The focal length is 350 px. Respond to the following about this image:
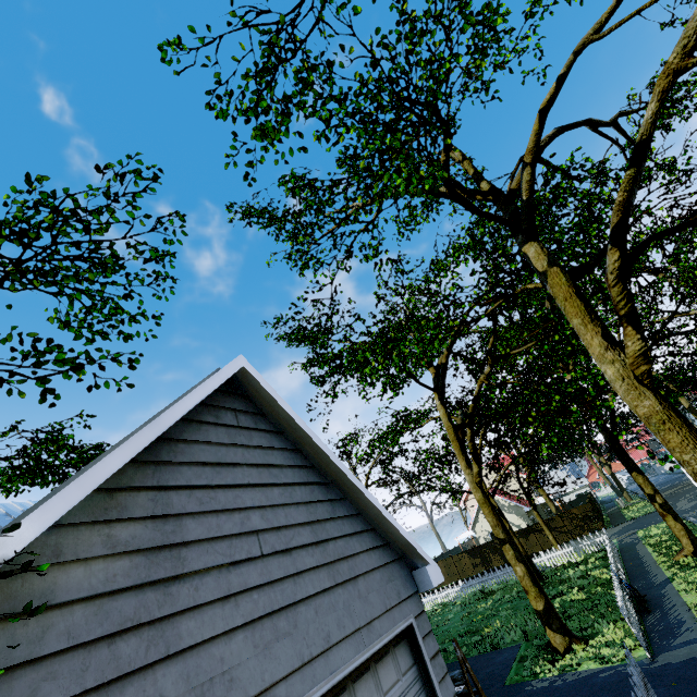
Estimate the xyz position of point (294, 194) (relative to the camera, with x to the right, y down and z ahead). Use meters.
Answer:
(-0.98, -2.79, 6.31)

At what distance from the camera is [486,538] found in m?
37.6

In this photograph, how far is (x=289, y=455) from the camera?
491cm

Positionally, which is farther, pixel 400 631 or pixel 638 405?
pixel 638 405

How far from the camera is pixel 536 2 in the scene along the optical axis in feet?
24.7

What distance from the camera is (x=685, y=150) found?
11242 millimetres

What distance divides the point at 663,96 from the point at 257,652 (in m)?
7.36

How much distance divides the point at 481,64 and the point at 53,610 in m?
8.24

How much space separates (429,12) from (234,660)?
8.34 metres

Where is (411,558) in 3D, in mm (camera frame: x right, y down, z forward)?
(1025, 3431, 5703)

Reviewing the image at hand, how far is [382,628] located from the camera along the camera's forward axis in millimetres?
4430

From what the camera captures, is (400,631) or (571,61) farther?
(571,61)

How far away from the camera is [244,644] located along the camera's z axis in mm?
3043

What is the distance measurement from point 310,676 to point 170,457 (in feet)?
8.18

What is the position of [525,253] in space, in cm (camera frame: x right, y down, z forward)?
(339, -183, 668)

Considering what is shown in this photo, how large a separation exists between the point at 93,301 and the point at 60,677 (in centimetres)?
277

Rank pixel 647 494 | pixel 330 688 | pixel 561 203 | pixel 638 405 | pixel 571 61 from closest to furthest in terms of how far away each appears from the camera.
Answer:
pixel 330 688 < pixel 638 405 < pixel 571 61 < pixel 561 203 < pixel 647 494

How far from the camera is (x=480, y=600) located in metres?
20.5

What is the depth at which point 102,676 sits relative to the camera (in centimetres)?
225

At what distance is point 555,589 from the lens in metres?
16.4

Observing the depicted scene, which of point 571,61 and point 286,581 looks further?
point 571,61

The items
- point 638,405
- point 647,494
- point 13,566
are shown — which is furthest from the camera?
point 647,494

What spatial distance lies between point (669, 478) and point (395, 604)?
65970 mm
